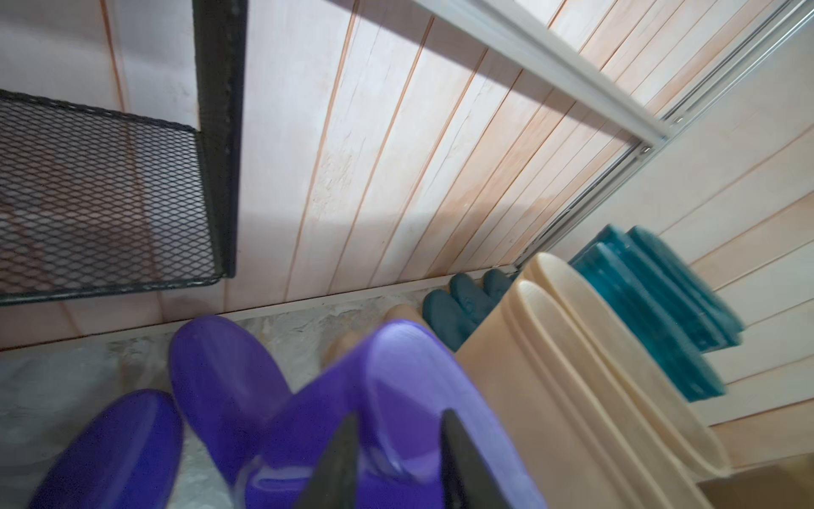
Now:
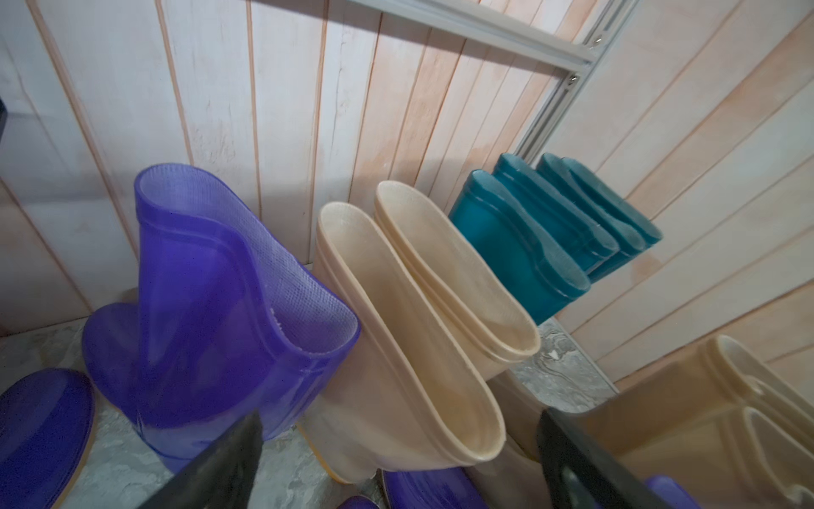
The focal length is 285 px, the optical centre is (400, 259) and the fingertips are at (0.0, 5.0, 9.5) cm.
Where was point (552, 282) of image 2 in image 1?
[691, 379]
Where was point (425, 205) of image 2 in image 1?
[582, 283]
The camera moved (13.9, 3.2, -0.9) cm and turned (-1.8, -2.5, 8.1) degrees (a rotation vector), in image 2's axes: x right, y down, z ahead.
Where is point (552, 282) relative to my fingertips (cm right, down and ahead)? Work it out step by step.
Same point in image 1: (691, 379)
Lens distortion: small
Corrected for the turn = (691, 379) rotated by (1.8, 2.5, -8.1) degrees = (728, 330)
Disparity in x = 728 - 552 = 176 px
Pixels from centre = 728 - 400 = 328 px
Depth = (focal length * move right - pixels from centre * move ahead) / disparity = (285 * 13.9 - 328 * (-0.9)) / 176 = (3961.5 - (-295.2)) / 176 = 4256.7 / 176 = 24.2 cm
Right of the camera ≈ 13.0 cm
Down from the camera ≈ 1.8 cm
Offset = (right, down, depth) - fingertips = (13.0, 1.8, 24.2) - (0.0, 5.0, 9.5) = (13.0, -3.2, 14.7) cm
Between the fingers? no
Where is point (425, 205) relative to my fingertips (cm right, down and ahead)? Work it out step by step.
Same point in image 1: (582, 283)
Lens distortion: small
Corrected for the turn = (582, 283) rotated by (1.8, 2.5, -8.1) degrees = (601, 247)
Disparity in x = 601 - 425 = 176 px
Pixels from centre = 601 - 400 = 201 px
Depth = (focal length * move right - pixels from centre * move ahead) / disparity = (285 * 13.9 - 201 * (-0.9)) / 176 = (3961.5 - (-180.9)) / 176 = 4142.4 / 176 = 23.5 cm
Right of the camera ≈ 2.1 cm
Down from the camera ≈ -4.2 cm
Offset = (right, down, depth) - fingertips = (2.1, -4.2, 23.5) - (0.0, 5.0, 9.5) = (2.1, -9.2, 14.0) cm
Between the fingers? no
